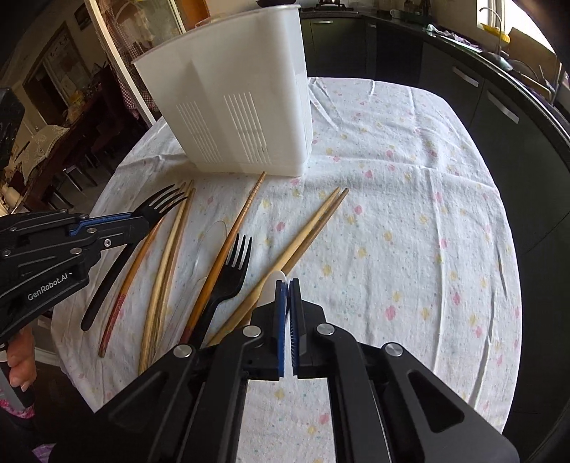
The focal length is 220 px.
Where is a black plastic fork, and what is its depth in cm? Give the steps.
Pixel: (230, 280)
Edges: (213, 287), (233, 297)
Span in the image = √((233 - 213)² + (297 - 287)²) = 22 px
Actual span ≈ 1.7 cm
Depth = focal length × actual span / span in the image = 220 × 1.7 / 22 = 17.0 cm
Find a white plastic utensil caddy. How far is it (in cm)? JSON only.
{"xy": [228, 86], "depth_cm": 13.1}
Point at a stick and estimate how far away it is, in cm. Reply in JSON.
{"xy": [285, 254], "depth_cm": 17.3}
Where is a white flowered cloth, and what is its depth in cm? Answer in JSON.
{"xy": [412, 263], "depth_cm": 15.2}
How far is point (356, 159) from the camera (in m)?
0.213
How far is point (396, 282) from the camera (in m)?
0.148
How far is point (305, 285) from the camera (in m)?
0.160
